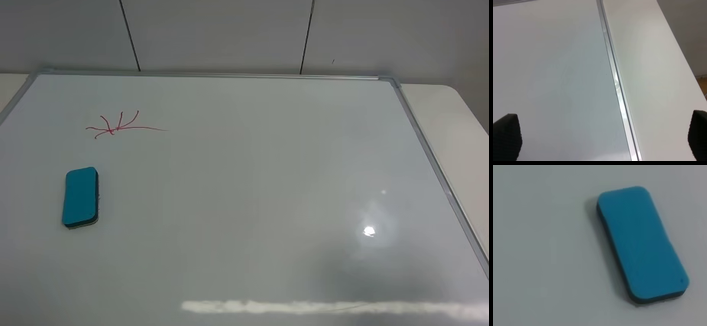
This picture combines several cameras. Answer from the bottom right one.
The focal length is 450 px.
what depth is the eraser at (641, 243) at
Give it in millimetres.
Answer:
384 mm
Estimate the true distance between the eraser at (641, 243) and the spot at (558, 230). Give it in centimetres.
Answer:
7.3 cm
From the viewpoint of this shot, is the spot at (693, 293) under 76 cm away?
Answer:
yep
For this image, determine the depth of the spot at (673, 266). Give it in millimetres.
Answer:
379 mm
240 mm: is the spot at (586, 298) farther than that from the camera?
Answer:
yep
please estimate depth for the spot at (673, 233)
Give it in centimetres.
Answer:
40.5 cm
